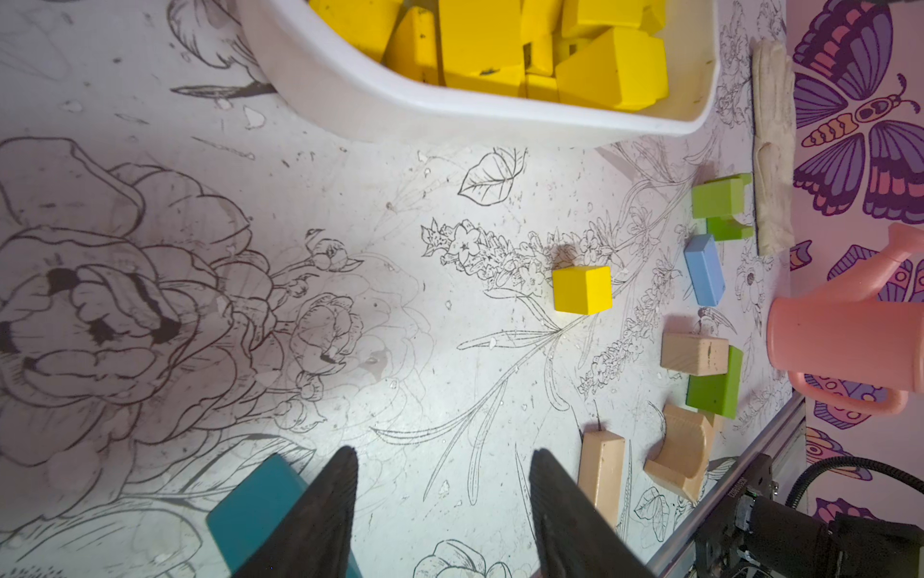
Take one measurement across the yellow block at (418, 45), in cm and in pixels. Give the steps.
Physical span ≈ 2.0 cm
Opposite edges: (387, 47), (436, 45)
Span in the image = √((436 - 387)² + (47 - 45)²) = 49 px
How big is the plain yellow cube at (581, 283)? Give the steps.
Physical span ≈ 2.7 cm
Opposite edges: (581, 266), (583, 314)
Span in the image = √((583 - 581)² + (314 - 266)²) = 48 px
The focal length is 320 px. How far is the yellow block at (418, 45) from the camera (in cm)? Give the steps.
Distance = focal length × physical span / span in the image = 320 × 2.0 / 49 = 13.1 cm
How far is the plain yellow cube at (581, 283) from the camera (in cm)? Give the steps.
Distance = focal length × physical span / span in the image = 320 × 2.7 / 48 = 18.0 cm
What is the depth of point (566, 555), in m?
0.071
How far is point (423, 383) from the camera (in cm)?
16.2
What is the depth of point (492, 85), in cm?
12.7
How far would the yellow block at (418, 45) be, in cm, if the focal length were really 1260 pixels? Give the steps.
Distance = focal length × physical span / span in the image = 1260 × 2.0 / 49 = 51.4 cm
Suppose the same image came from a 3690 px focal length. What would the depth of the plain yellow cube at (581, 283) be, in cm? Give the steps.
Distance = focal length × physical span / span in the image = 3690 × 2.7 / 48 = 207.6 cm
